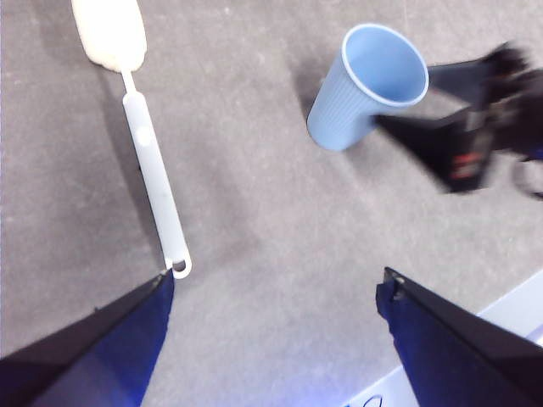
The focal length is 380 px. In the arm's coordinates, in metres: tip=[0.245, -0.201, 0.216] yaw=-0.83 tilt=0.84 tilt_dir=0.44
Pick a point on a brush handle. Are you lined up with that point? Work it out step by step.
Brush handle: pixel (149, 157)
Where the gripper would land if lowered straight down: (198, 347)
Error right in the picture ≈ -0.056 m
Error up in the picture ≈ 0.150 m
Picture right, in the arm's axes = (cos(yaw), sin(yaw)) = (cos(-0.83), sin(-0.83)) = (0.675, -0.738)
Picture up, in the arm's axes = (-sin(yaw), cos(yaw)) = (0.738, 0.675)
Move = error right × picture right + error up × picture up = -0.056 × (0.675, -0.738) + 0.150 × (0.738, 0.675) = (0.073, 0.143) m
New position = tip + move = (0.245, -0.201) + (0.073, 0.143) = (0.318, -0.058) m
Distance to move = √(0.073² + 0.143²) = 0.161 m
Lined up (within 0.02 m)? 0.161 ≥ 0.02, so no
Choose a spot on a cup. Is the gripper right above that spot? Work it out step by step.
Cup: pixel (377, 75)
Where the gripper would land if lowered straight down: (198, 347)
Error right in the picture ≈ 0.145 m
Error up in the picture ≈ 0.245 m
Picture right, in the arm's axes = (cos(yaw), sin(yaw)) = (cos(-0.83), sin(-0.83)) = (0.675, -0.738)
Picture up, in the arm's axes = (-sin(yaw), cos(yaw)) = (0.738, 0.675)
Move = error right × picture right + error up × picture up = 0.145 × (0.675, -0.738) + 0.245 × (0.738, 0.675) = (0.279, 0.058) m
New position = tip + move = (0.245, -0.201) + (0.279, 0.058) = (0.524, -0.143) m
Distance to move = √(0.279² + 0.058²) = 0.285 m
Lined up (within 0.02 m)? 0.285 ≥ 0.02, so no
